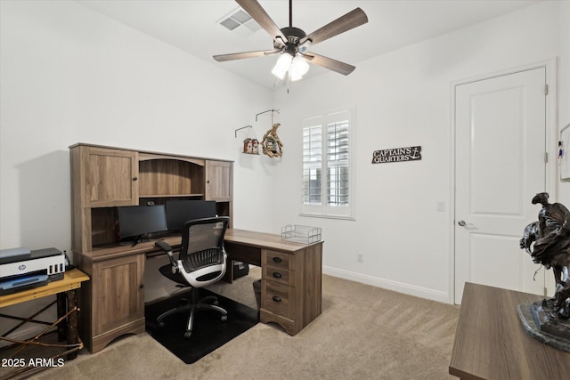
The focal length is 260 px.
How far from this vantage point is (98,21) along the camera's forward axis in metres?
2.67

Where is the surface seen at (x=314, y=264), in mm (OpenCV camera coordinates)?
(302, 758, 2629)

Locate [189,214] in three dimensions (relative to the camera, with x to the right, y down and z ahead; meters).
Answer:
(-1.18, 0.31, 3.20)

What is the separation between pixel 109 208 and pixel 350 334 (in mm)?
2713

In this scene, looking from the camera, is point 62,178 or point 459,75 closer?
point 62,178

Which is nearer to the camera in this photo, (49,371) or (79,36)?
(49,371)

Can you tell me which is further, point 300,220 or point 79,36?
point 300,220

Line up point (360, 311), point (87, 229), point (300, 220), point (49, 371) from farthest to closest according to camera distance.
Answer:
point (300, 220) → point (360, 311) → point (87, 229) → point (49, 371)

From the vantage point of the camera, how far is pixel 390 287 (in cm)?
342

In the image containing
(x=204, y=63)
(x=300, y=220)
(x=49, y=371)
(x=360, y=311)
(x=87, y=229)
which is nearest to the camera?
(x=49, y=371)

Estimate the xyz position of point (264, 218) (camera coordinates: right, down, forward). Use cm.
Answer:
(-35, 50, 459)

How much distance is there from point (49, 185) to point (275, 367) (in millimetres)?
2545

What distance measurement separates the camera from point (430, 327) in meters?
2.51

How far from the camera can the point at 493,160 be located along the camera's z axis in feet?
9.04

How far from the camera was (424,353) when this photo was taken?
2.12 metres

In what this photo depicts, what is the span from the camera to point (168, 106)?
328 cm

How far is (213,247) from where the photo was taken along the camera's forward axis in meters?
2.64

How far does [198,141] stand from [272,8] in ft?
6.24

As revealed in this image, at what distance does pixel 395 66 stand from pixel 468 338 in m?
3.31

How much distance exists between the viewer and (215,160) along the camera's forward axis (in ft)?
11.2

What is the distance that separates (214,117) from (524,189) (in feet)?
12.5

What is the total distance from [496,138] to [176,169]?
3.68 m

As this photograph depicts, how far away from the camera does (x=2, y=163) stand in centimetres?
215
